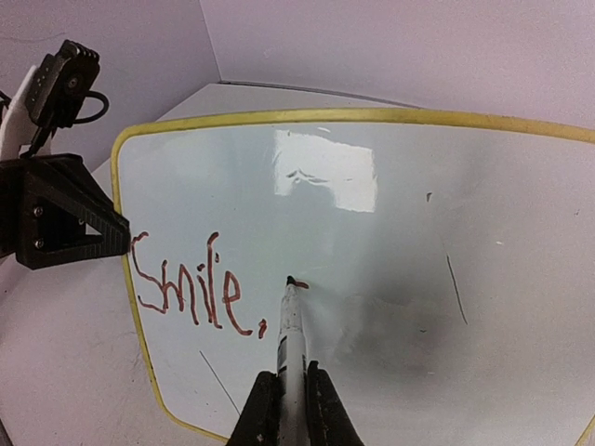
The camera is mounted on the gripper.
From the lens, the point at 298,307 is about thirteen centimetres away.
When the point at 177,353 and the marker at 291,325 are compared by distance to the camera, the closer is the marker at 291,325.
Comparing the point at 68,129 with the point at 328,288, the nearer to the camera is the point at 328,288.
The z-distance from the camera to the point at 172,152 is fifteen centimetres.
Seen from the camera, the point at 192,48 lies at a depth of sixty-five centimetres.
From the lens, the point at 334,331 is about fourteen centimetres away.
